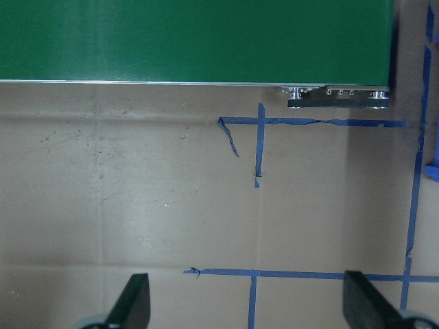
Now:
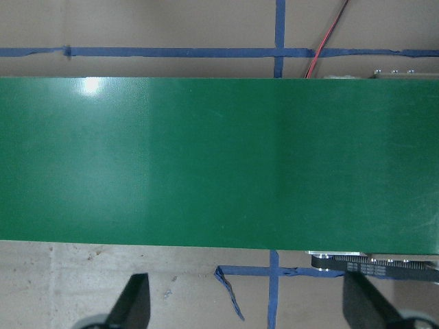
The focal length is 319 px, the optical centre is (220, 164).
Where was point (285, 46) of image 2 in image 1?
out of view
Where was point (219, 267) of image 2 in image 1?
[220, 118]
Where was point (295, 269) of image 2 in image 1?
[277, 119]
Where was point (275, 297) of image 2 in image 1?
[261, 139]
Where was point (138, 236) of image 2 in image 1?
[164, 75]
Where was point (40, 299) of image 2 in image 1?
[88, 144]
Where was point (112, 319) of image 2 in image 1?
on the gripper
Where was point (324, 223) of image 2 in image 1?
[294, 64]
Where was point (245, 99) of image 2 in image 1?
out of view
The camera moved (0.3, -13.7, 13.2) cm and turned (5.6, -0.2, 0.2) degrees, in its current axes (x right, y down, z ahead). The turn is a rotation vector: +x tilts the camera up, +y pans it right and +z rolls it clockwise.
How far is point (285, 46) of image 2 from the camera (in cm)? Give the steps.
In image 1: out of view, so can't triangulate
Estimated depth: about 34.7 cm
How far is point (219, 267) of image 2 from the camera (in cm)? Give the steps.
In image 1: (220, 118)
Lens distortion: small
Without the rotation = (220, 118) rotated by (-5.6, 0.2, -0.2) degrees = (221, 149)
Parallax in y = 149 - 267 = -118 px
Pixels from centre = 149 - 164 = -15 px
Depth = (focal length * move down - pixels from centre * move ahead) / parallax = (319 * (-13.7) - (-15) * 13.2) / (-118) = (-4370.3 - (-198)) / (-118) = -4172.3 / (-118) = 35.4 cm
